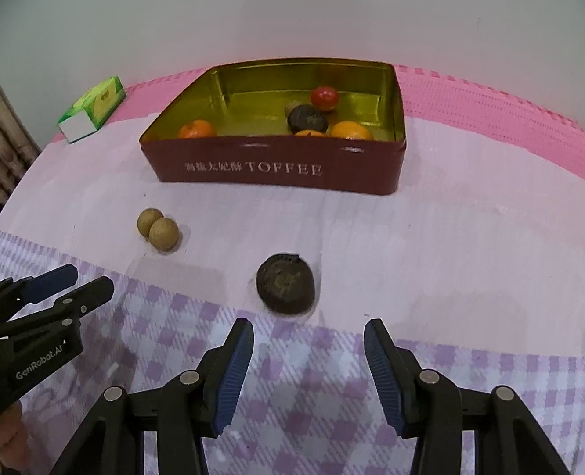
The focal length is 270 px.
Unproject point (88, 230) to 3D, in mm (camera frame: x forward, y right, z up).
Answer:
(233, -221, 11)

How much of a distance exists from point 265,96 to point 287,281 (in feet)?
0.895

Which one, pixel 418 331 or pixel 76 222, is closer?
pixel 418 331

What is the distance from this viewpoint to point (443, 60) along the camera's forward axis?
12.13 inches

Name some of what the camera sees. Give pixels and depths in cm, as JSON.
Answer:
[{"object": "toffee tin", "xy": [274, 173], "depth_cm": 21.2}]

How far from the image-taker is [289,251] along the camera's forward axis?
188mm

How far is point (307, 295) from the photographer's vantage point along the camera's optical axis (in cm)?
15.5

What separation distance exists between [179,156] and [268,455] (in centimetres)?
23.3

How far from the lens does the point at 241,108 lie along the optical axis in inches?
12.22

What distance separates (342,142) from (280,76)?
20.0 centimetres

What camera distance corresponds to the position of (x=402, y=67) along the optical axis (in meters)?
0.338

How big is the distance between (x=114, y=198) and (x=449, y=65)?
497mm

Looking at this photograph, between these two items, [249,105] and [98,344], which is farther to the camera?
[249,105]

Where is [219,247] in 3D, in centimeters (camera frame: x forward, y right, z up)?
(19.7, -5.5, -0.7)

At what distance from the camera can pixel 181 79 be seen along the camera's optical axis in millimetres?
418

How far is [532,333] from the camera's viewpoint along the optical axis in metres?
0.127

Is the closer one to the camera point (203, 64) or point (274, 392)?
point (274, 392)

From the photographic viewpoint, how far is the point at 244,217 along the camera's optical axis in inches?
8.28
